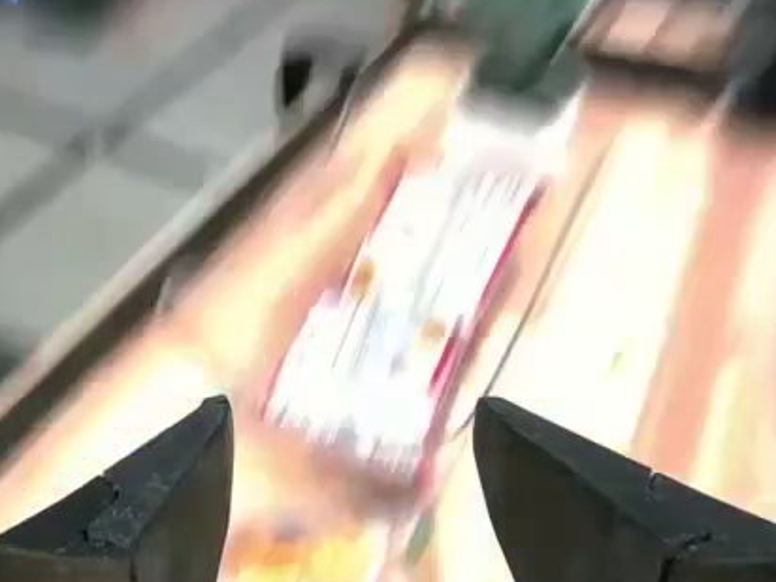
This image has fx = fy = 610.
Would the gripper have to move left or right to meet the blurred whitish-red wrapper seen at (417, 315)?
The blurred whitish-red wrapper seen at (417, 315)? right.
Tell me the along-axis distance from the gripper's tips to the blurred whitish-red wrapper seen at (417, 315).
The blurred whitish-red wrapper seen at (417, 315) is 316 mm ahead.
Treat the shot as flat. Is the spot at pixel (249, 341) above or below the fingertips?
In the shot, the spot at pixel (249, 341) is above the fingertips.
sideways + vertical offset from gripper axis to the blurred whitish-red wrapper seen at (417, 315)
The in-plane displacement from the gripper axis to the blurred whitish-red wrapper seen at (417, 315) amounts to 73 mm to the right and 91 mm down.
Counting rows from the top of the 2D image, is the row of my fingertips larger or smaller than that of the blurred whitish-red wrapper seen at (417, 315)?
The row number is larger for the fingertips.
